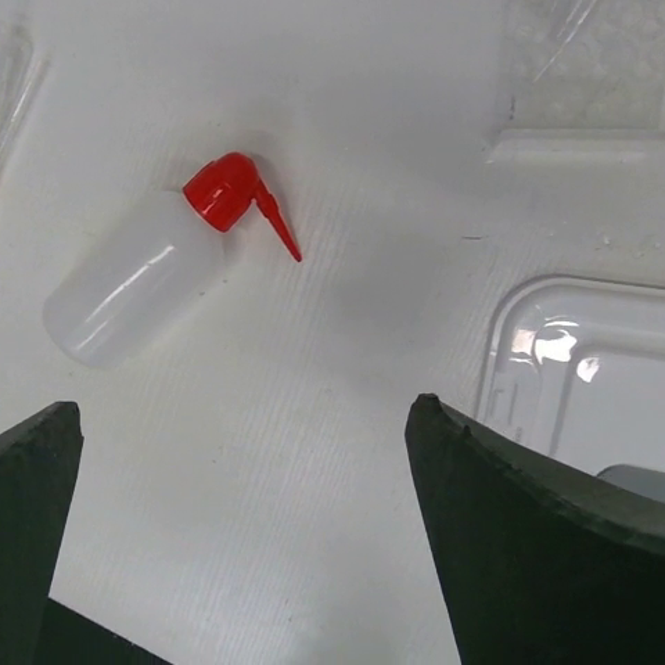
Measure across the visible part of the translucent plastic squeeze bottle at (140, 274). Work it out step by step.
Real size ≈ 15.3 cm
Endpoints: (45, 328), (275, 199)
Size in the image = √((275 - 45)² + (328 - 199)²) = 264 px
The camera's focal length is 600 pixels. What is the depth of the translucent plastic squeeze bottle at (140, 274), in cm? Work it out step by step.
Depth = focal length · real size / size in the image = 600 · 15.3 / 264 = 34.8 cm
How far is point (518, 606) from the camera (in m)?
0.089
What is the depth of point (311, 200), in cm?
34.7
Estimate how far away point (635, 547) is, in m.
0.062
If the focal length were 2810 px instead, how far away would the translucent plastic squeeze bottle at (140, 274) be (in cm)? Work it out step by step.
Depth = focal length · real size / size in the image = 2810 · 15.3 / 264 = 162.9 cm
